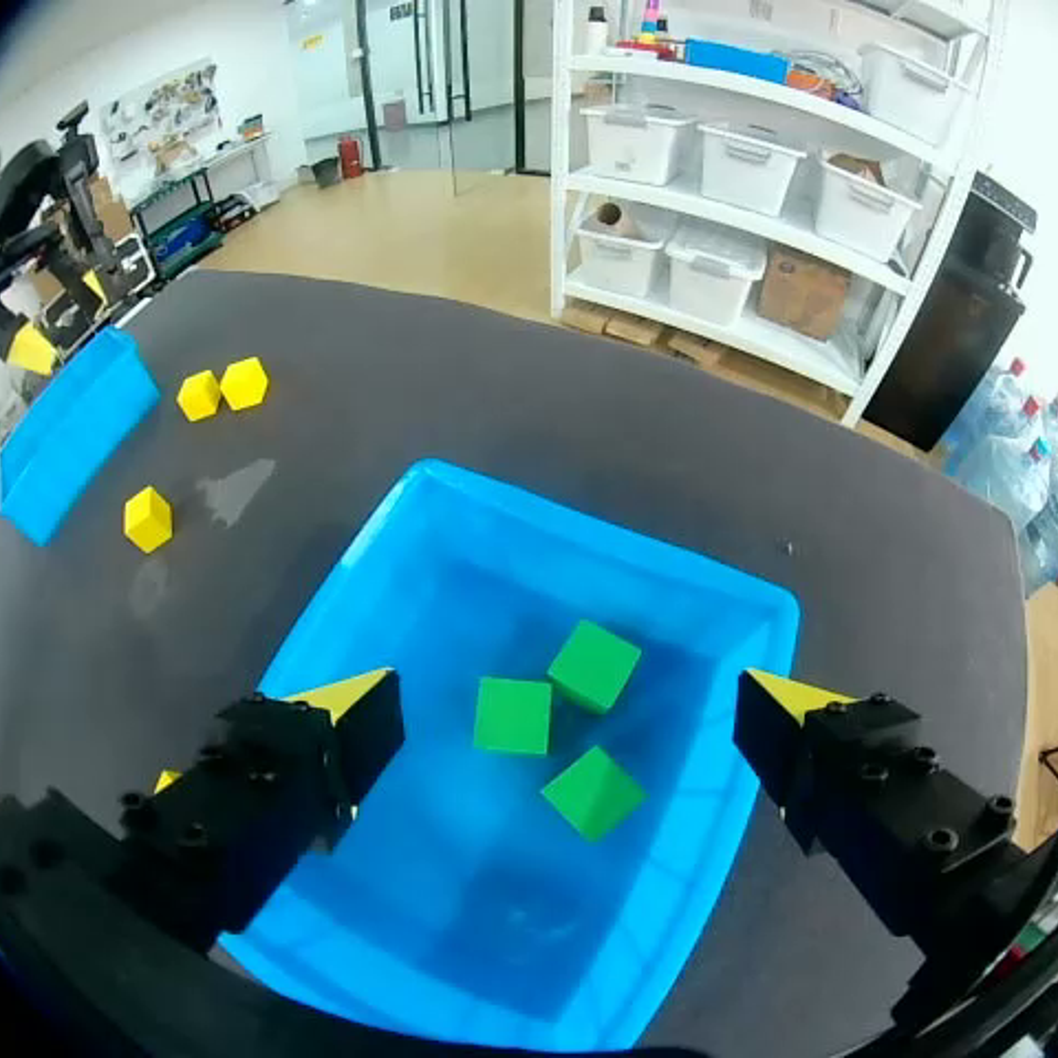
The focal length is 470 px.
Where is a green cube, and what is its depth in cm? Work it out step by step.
Location: (594, 666)
Endpoints: (573, 699), (612, 634)
Size in the image = √((612 - 573)² + (699 - 634)²) = 76 px
Physical size ≈ 3.1 cm
Distance from the camera = focal length × physical size / size in the image = 470 × 3.1 / 76 = 19.2 cm
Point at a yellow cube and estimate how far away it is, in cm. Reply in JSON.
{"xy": [245, 380], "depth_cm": 29.7}
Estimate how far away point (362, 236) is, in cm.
205.1
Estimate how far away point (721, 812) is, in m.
0.130
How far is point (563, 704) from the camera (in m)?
0.203
